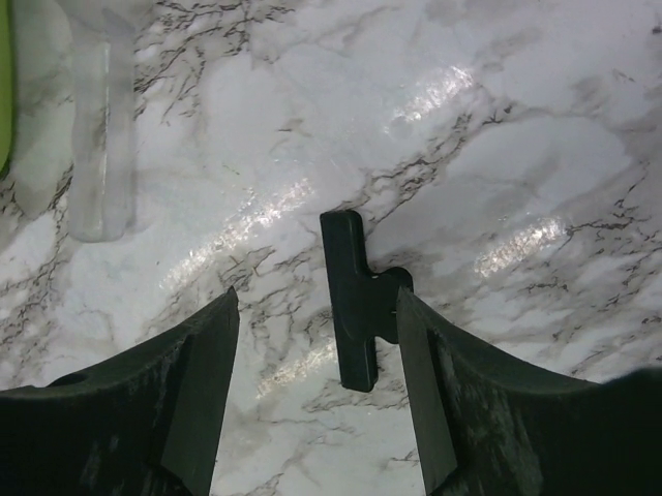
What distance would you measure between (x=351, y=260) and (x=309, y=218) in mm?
33

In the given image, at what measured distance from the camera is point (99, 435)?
62 mm

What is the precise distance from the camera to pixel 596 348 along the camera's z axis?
0.675 feet

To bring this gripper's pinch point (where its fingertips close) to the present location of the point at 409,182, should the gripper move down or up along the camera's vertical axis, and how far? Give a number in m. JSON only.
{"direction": "up", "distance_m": 0.054}

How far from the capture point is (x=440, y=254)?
0.21 metres

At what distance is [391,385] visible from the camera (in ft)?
0.76

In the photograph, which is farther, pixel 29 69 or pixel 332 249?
pixel 29 69

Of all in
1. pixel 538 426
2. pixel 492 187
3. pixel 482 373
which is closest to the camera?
pixel 538 426

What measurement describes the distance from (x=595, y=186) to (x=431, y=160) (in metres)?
0.08

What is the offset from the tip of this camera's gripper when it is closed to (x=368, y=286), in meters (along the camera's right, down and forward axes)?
(0.024, -0.001, 0.060)

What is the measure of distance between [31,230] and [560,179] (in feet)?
1.02

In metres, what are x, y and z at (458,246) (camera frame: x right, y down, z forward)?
(0.064, -0.002, 0.209)

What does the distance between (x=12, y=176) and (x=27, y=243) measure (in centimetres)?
4.3

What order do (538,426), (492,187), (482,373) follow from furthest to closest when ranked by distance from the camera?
(492,187)
(482,373)
(538,426)

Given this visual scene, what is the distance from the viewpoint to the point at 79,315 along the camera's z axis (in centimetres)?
26.4

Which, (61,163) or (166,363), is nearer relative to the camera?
(166,363)

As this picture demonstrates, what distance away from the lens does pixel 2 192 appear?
257mm

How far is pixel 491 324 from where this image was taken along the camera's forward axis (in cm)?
21.4

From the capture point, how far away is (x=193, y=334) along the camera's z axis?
0.342 feet

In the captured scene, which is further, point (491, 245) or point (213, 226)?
point (213, 226)

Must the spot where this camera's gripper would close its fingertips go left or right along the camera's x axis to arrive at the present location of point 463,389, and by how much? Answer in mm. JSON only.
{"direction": "right", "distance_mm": 31}

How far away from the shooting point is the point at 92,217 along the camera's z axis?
246 mm

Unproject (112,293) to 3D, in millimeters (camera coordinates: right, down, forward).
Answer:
(-141, 28, 256)

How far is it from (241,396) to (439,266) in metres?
0.14

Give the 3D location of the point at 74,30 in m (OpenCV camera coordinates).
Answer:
(-0.145, -0.123, 0.224)

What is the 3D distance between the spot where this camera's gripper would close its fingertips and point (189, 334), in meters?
0.06

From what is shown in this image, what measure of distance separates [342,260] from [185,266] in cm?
9.7
